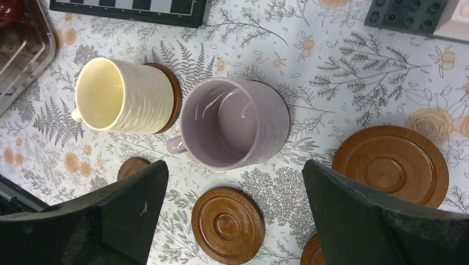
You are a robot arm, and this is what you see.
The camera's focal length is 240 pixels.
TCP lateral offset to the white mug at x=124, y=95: 5 in to the left.
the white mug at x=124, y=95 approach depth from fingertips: 5 in.
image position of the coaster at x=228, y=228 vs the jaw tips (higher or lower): Lower.
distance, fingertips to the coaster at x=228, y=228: 9 in.
